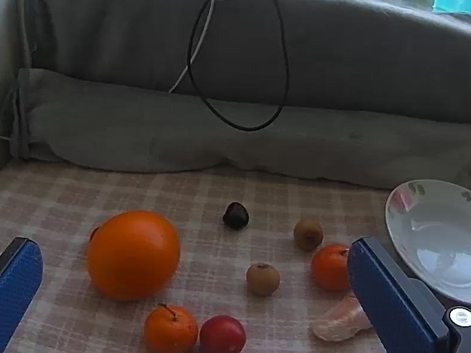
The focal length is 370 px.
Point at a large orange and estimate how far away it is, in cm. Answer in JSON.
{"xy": [134, 249], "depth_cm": 23.7}
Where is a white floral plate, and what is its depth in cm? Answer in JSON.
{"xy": [451, 236], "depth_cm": 31.2}
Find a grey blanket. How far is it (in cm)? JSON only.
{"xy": [358, 51], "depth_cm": 37.6}
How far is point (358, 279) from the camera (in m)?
0.09
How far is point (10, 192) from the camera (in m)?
0.35
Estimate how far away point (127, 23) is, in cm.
39.2
